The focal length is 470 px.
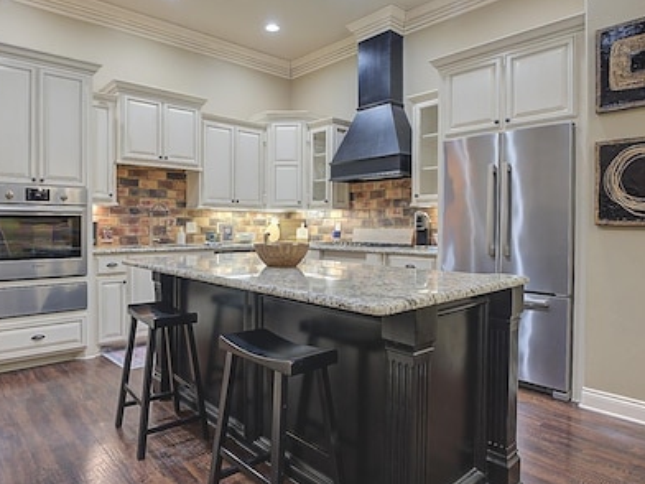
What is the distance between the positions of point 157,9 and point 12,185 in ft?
7.81

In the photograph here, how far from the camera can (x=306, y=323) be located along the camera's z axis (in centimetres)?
206

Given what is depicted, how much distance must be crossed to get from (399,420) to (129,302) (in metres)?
3.38

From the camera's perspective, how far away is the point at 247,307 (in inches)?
93.2

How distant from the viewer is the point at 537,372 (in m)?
3.32

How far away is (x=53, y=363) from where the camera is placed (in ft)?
12.5

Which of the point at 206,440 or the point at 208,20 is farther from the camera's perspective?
the point at 208,20

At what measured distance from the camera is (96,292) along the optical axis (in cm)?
405

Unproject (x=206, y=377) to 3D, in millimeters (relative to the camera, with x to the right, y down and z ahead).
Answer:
(-686, 794, 2718)

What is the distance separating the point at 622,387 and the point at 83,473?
3.01 m

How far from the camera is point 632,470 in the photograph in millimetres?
2315

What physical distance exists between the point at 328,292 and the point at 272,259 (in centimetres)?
85

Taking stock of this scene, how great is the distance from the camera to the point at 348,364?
190 centimetres

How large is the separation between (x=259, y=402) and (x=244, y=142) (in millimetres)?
3755

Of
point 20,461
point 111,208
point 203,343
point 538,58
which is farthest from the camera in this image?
point 111,208

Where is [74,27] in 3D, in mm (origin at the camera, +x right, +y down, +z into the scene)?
(-2434, -2104, 4409)

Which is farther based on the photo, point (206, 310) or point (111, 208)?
point (111, 208)

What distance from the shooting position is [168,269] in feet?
8.06

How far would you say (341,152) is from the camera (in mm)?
5271

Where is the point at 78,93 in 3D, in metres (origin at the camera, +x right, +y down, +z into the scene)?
(-2.07, -1.26, 3.81)

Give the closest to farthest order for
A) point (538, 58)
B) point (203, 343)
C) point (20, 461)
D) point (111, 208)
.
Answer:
point (20, 461), point (203, 343), point (538, 58), point (111, 208)

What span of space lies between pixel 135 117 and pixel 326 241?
266 cm

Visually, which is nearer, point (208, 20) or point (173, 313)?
point (173, 313)
